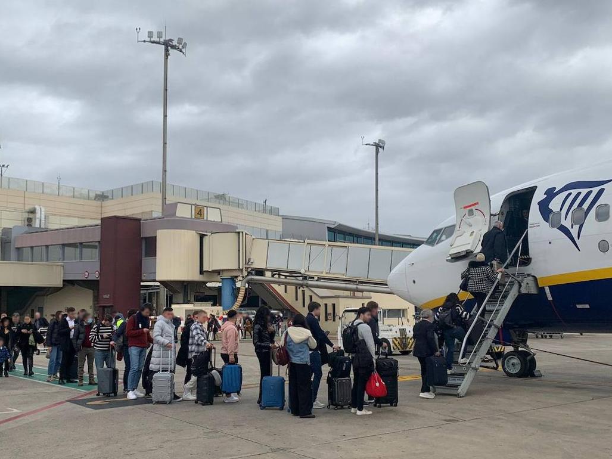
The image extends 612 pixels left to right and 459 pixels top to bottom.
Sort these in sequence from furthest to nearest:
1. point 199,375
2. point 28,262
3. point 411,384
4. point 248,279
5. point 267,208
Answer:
point 267,208
point 28,262
point 248,279
point 411,384
point 199,375

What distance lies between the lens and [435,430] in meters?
9.03

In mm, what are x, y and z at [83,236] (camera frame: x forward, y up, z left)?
(43224, -484, 15711)

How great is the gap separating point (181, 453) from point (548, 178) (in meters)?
9.93

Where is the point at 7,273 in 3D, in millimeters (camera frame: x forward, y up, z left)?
(43066, -3084, 21014)

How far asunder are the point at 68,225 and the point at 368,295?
29232mm

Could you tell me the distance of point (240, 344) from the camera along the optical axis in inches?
1227

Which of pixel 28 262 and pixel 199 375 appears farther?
pixel 28 262

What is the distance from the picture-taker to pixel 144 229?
41249mm

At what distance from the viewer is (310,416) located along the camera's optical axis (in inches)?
402

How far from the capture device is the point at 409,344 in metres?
23.3

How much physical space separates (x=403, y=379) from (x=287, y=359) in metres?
5.90

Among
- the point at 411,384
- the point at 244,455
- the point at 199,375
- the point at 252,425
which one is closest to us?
the point at 244,455

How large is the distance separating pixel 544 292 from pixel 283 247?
80.5ft

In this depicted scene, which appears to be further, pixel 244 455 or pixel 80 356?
pixel 80 356

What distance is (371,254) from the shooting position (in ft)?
118

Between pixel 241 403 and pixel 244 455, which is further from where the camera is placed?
pixel 241 403

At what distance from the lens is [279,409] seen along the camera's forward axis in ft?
36.2

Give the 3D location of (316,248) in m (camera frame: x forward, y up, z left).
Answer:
(35.99, -1.10, -0.62)

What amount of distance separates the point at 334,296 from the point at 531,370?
2548 centimetres

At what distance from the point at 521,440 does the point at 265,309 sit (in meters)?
4.99

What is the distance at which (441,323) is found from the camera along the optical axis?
44.5 feet

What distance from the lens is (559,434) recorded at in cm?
867
